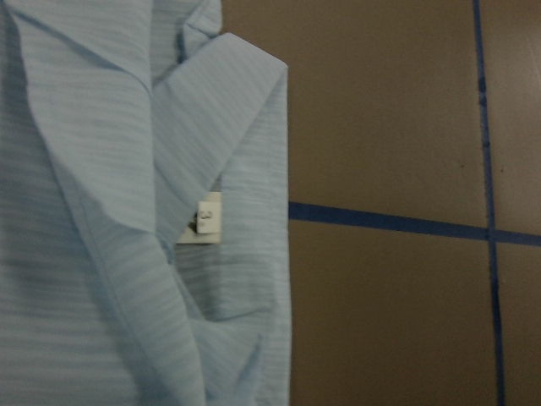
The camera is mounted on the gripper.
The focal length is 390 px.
From where the picture was taken, the surface at (127, 71) is about 17.9 cm away.
The surface at (300, 226) sits 21.9 cm from the camera.
Looking at the surface at (83, 156) and the surface at (483, 93), what sits nearer the lens is the surface at (83, 156).
A straight line from the surface at (83, 156) to the surface at (127, 71) would be 4.6 cm long.
Measured from the camera, the surface at (290, 205) is 21.8 cm away.
